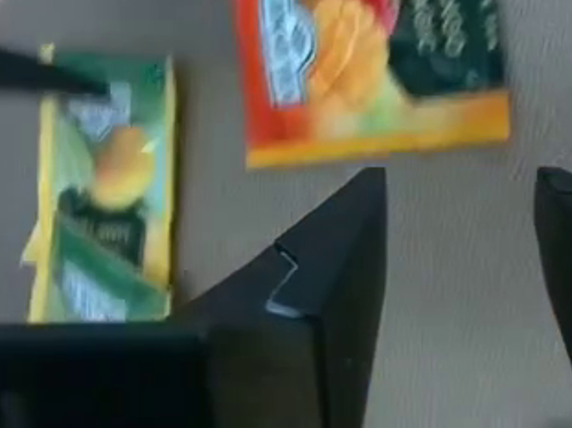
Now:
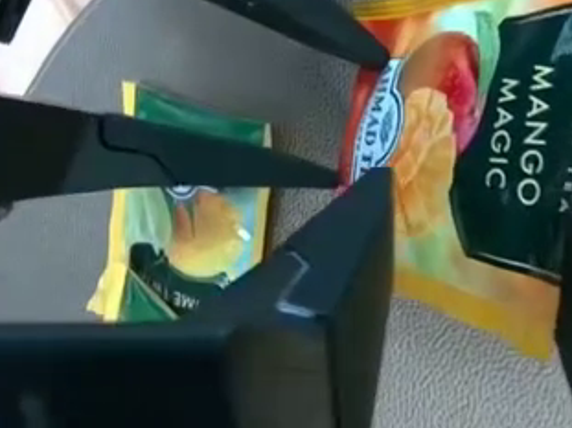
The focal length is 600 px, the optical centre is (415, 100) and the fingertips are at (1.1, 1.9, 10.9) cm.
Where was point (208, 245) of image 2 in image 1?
[126, 175]
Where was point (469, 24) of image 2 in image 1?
out of view
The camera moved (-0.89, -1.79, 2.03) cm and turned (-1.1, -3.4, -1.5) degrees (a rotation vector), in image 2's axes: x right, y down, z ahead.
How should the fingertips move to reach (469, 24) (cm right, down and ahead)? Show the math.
Match in image 1: out of view, so can't triangulate
Estimated depth ~ 13.0 cm
Right of the camera = (x - centre x) * depth / focal length = (469 - 415) * 13.0 / 600 = 1.2 cm
Down from the camera = (y - centre y) * depth / focal length = (24 - 100) * 13.0 / 600 = -1.6 cm
From the fingertips = (right, down, depth) - fingertips = (1.2, -1.6, 13.0) - (1.1, 1.9, 10.9) = (0.1, -3.5, 2.1) cm
Would closing now pinch that exact spot? no
